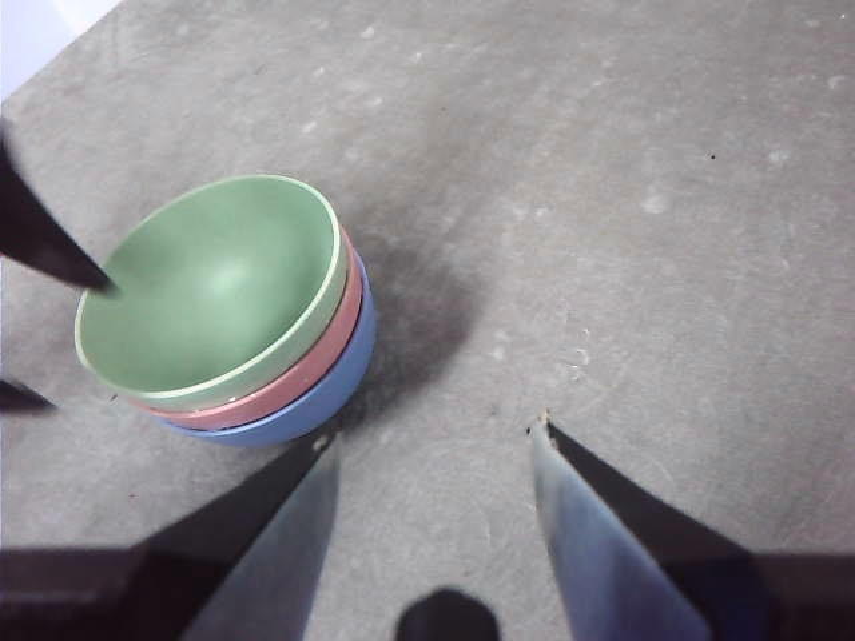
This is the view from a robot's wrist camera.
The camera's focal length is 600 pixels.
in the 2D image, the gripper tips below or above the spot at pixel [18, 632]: above
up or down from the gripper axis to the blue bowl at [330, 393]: down
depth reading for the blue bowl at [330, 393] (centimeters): 32.9
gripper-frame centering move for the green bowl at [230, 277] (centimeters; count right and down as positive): [-13.8, 4.8]
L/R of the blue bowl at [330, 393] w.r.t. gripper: left
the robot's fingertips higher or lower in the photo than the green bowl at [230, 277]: lower
